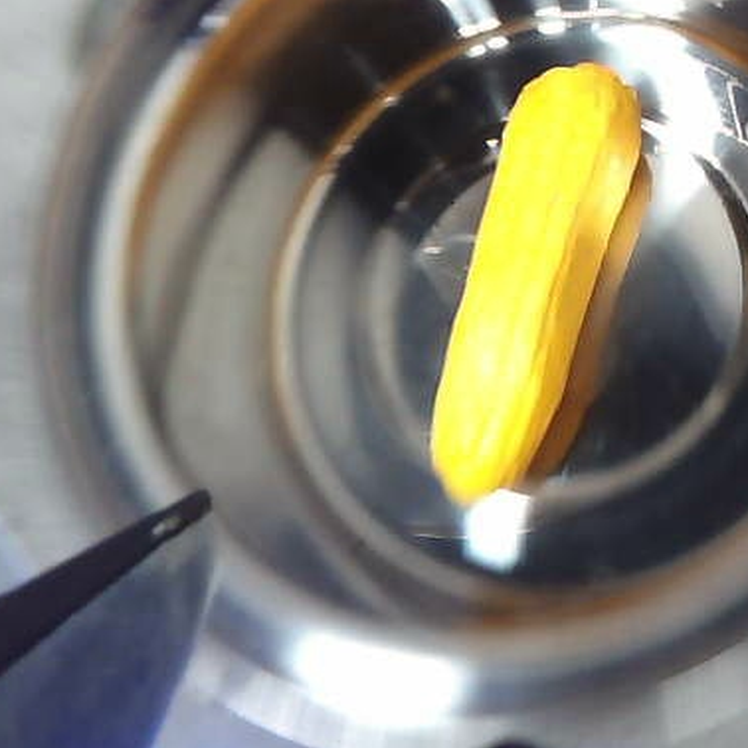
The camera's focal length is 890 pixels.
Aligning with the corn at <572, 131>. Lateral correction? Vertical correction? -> Right: 2.2 cm, up: 3.6 cm
